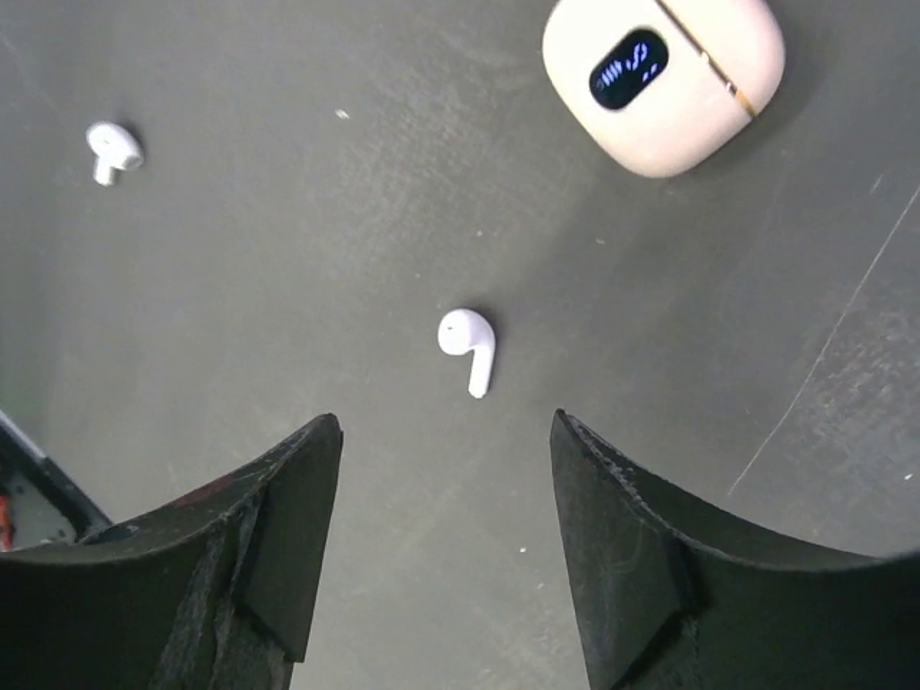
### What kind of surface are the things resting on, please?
They are resting on a flat, dark grey surface with some scratches and specks.

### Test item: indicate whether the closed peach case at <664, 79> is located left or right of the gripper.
Right, no doubt.

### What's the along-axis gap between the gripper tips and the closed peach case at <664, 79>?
The closed peach case at <664, 79> is 4.8 centimeters ahead.

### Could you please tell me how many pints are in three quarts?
There are six pints in three quarts.

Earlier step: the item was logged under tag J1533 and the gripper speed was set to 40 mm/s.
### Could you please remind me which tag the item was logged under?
The item was logged under tag J1533.

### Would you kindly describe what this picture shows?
Two white wireless earbuds and a pale charging case with a lit display lie on a scuffed dark grey surface, with the dark jaws of a gripper at the bottom.

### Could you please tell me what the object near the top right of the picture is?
It is a pale, rounded earbud charging case with a small dark display.

